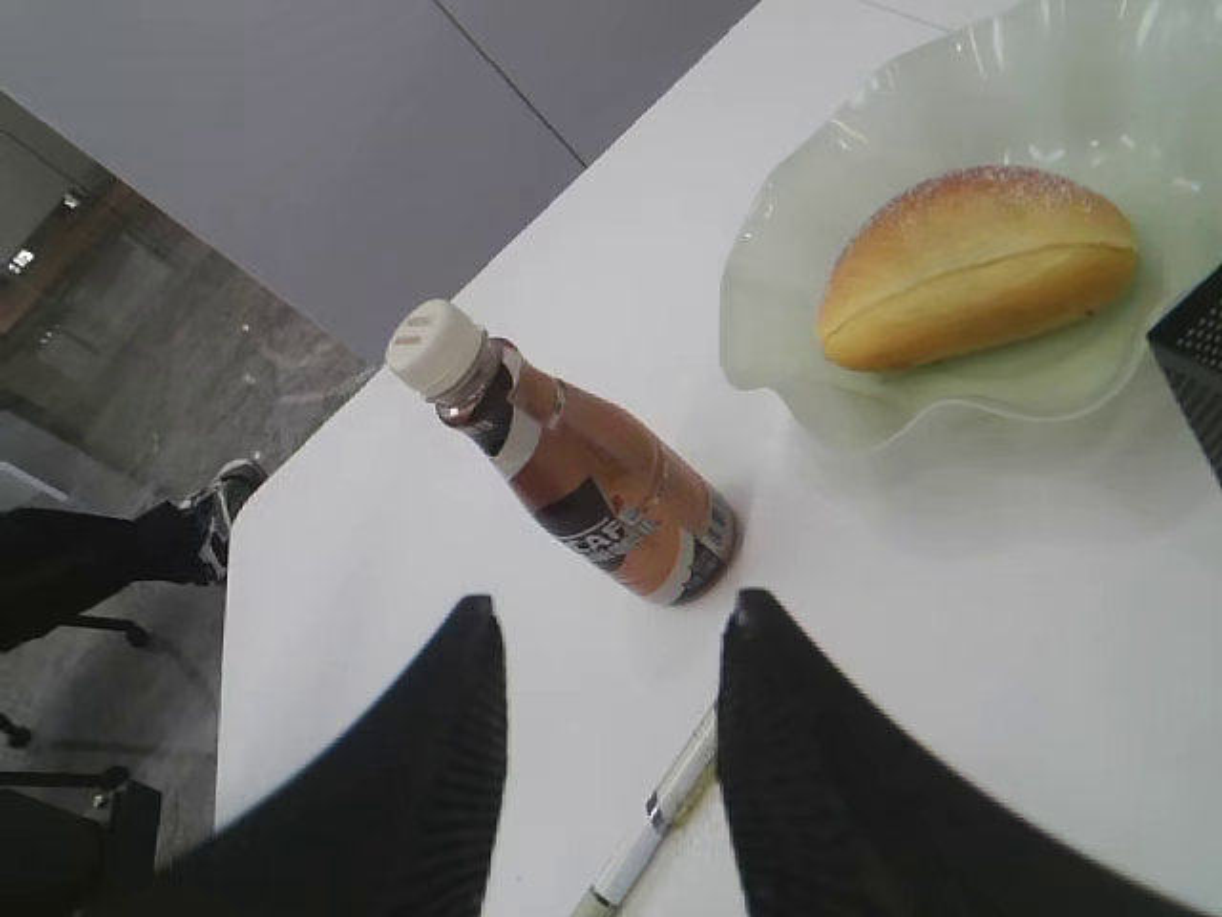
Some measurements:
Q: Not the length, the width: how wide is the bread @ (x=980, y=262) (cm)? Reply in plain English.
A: To fit around the bread @ (x=980, y=262), the fingers should spread 6.6 cm.
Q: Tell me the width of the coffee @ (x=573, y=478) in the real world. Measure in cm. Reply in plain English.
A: The width of the coffee @ (x=573, y=478) is 4.8 cm.
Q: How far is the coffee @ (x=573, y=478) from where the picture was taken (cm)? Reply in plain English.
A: The camera is separated from the coffee @ (x=573, y=478) by 34.6 cm.
